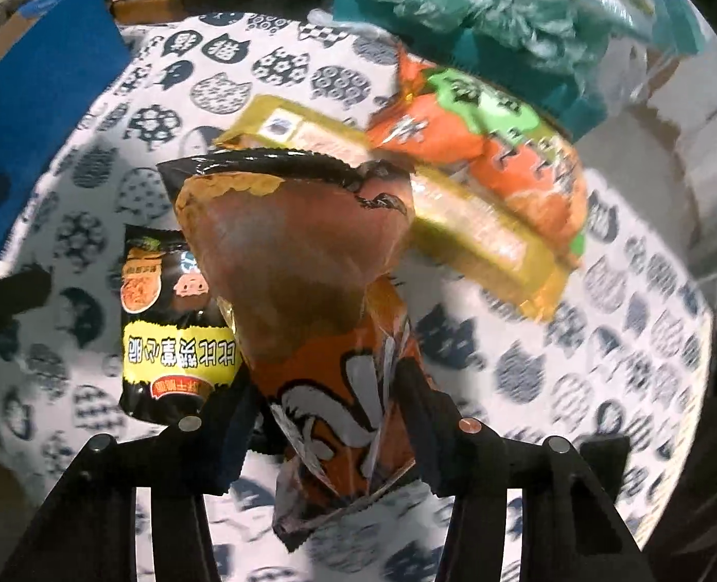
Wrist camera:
The picture puts the long yellow packet @ 485,230 at a depth of 153mm.
The picture puts the orange chip bag @ 300,271 at a depth of 88mm.
The picture puts the point at 353,75 at a depth of 185mm.
The picture puts the orange-and-green bag @ 485,123 at a depth of 123mm.
The picture puts the black snack packet @ 172,323 at a depth of 125mm.
